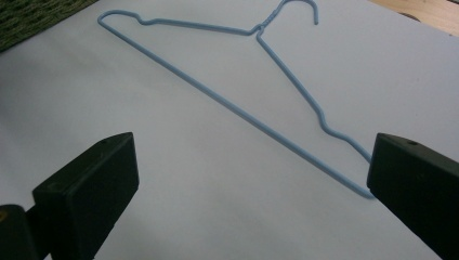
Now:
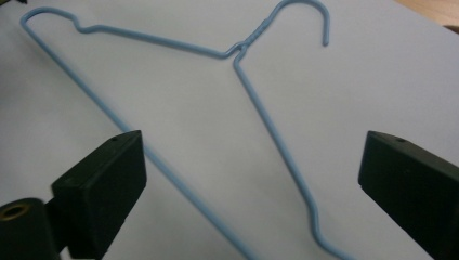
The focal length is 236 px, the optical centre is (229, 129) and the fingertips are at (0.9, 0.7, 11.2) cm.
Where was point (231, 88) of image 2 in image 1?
[257, 52]
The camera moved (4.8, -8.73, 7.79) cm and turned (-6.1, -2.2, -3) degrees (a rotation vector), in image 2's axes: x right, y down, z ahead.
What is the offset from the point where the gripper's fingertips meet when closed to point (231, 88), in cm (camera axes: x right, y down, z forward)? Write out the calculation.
Same point in image 1: (257, 52)
Lens distortion: small
Corrected for the turn = (257, 52) rotated by (6.1, 2.2, 3) degrees = (272, 24)
Parallax in y = 24 − 88 = -64 px
Pixels from centre = 24 − 129 = -105 px
Depth = (focal length × move down − pixels from centre × move ahead) / parallax = (236 × (-8.73) − (-105) × 7.79) / (-64) = (-2060.28 − (-817.95)) / (-64) = -1242.33 / (-64) = 19.4 cm
Right of the camera = (x − centre x) × depth / focal length = (231 − 229) × 19.4 / 236 = 0.2 cm
Down from the camera = (y − centre y) × depth / focal length = (88 − 129) × 19.4 / 236 = -3.4 cm
From the fingertips = (right, down, depth) − fingertips = (0.2, -3.4, 19.4) − (0.9, 0.7, 11.2) = (-0.7, -4.1, 8.2) cm
Is that point where the fingertips would close? no
